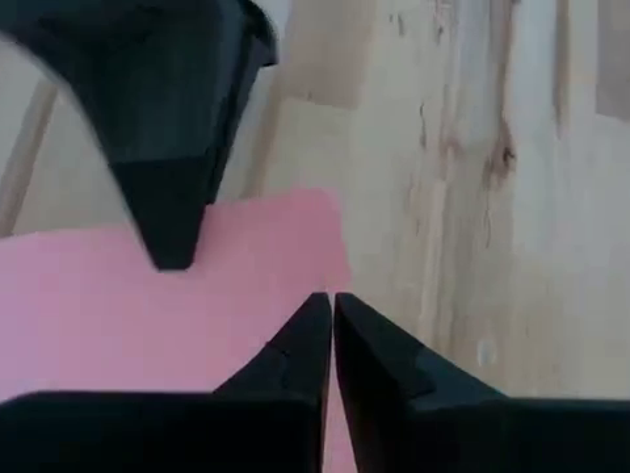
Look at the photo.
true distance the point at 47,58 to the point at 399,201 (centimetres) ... 16.6
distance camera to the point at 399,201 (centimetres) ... 22.3
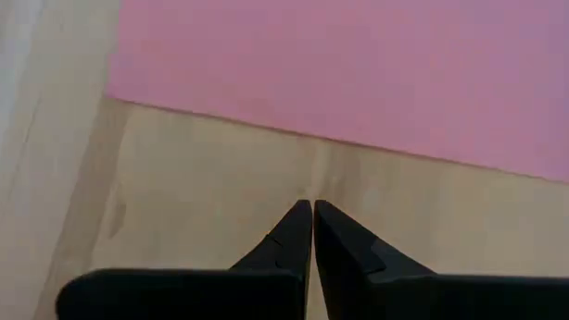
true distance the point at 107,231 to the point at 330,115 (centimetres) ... 12.2
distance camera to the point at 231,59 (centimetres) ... 15.0
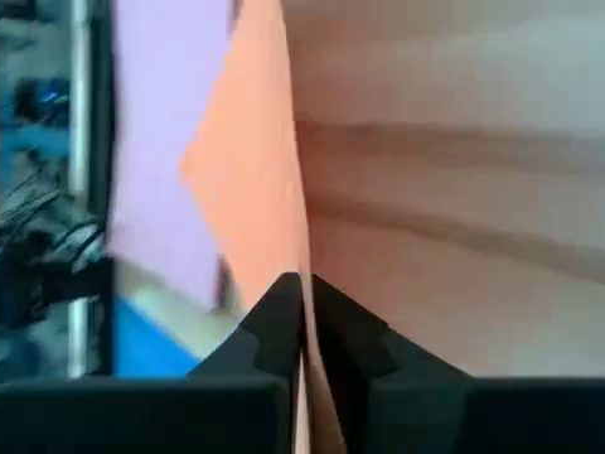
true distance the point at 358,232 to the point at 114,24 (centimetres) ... 43.1
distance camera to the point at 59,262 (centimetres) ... 49.5
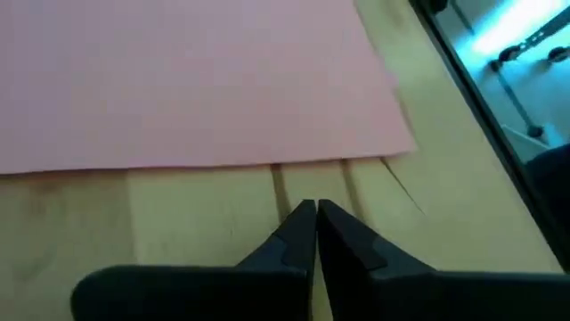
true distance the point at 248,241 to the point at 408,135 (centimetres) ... 9.8
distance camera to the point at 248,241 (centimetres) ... 10.2
